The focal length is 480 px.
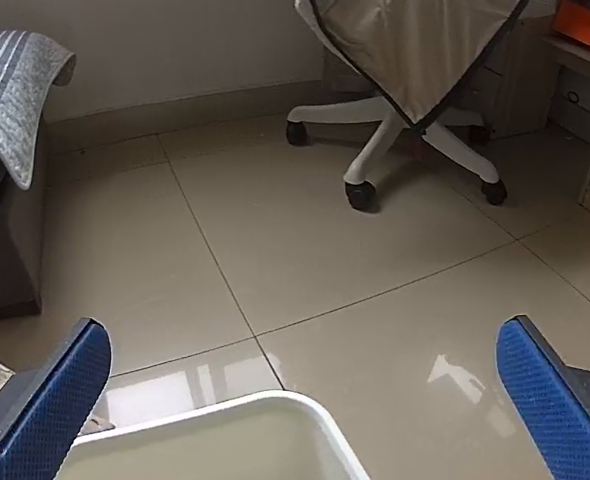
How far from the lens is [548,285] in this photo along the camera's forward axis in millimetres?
833

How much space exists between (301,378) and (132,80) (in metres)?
0.883

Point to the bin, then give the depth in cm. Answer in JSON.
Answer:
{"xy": [353, 472], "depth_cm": 29.8}

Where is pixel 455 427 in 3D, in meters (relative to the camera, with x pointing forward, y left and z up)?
(0.614, -0.222, -0.269)

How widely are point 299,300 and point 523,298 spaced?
1.348 feet

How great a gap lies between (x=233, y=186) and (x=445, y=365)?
60.7 centimetres

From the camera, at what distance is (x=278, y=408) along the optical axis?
1.143 ft

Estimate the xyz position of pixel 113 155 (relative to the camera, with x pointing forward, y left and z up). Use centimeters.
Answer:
(115.4, 46.9, 21.0)

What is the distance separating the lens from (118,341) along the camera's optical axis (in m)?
0.705

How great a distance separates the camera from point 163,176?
1.077 metres

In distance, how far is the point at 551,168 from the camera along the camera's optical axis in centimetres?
118.6

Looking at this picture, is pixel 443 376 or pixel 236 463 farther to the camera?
pixel 443 376

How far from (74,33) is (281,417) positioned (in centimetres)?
105.5

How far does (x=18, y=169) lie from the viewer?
0.569 meters

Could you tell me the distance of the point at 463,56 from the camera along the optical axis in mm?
713

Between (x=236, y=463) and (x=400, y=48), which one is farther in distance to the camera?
(x=400, y=48)

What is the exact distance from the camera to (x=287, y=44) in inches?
50.22
